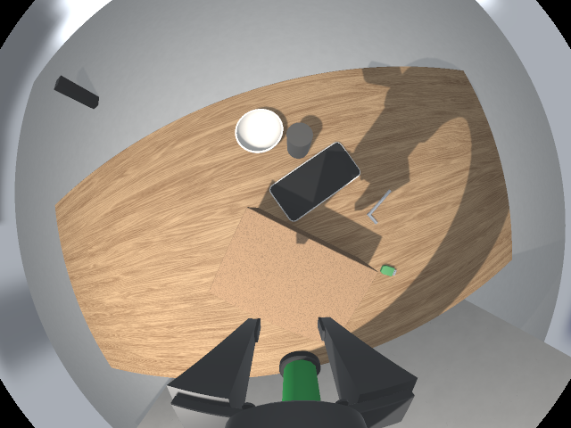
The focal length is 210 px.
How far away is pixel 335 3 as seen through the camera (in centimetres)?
105.8

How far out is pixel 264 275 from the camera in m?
0.27

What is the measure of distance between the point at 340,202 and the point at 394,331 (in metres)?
0.32

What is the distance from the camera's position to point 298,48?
1081 mm

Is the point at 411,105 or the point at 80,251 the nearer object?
the point at 411,105

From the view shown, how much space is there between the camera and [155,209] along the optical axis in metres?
0.37

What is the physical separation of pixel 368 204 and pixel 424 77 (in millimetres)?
376

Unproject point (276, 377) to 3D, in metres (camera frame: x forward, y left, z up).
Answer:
(0.625, 0.037, -0.641)

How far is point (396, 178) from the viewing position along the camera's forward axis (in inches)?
14.00

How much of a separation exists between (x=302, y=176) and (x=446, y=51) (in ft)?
7.12

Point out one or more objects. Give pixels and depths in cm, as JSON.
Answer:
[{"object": "box", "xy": [289, 275], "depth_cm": 26.9}, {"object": "bowl", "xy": [259, 130], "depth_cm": 35.6}, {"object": "phone", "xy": [314, 181], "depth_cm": 35.2}, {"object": "plug", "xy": [388, 270], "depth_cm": 35.1}, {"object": "hex key", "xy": [376, 205], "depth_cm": 35.2}, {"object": "cylinder", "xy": [299, 140], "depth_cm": 28.7}]

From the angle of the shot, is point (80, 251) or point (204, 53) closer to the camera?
point (80, 251)

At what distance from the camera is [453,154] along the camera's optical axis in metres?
0.35

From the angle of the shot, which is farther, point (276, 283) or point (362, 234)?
point (362, 234)

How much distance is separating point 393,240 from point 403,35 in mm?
1882

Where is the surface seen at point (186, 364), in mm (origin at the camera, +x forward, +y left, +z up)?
(376, 248, -377)

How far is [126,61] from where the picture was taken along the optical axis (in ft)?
3.65

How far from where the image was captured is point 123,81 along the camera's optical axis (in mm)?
1117
